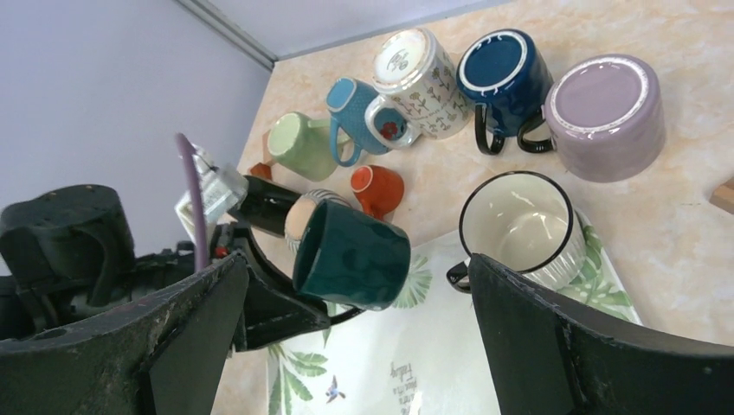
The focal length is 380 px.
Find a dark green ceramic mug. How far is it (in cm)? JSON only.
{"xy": [352, 257], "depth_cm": 30.7}
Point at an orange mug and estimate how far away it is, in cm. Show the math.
Pixel: (378, 186)
Edge pixels: (351, 183), (401, 200)
Size in pixels = sqrt((401 - 351)**2 + (200 - 183)**2) = 53 px
Real size ~ 7.0 cm
Distance from the camera = focal length * real size / size in pixels = 380 * 7.0 / 53 = 50.2 cm
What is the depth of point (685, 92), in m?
0.345
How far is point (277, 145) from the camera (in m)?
0.564
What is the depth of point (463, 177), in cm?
45.8
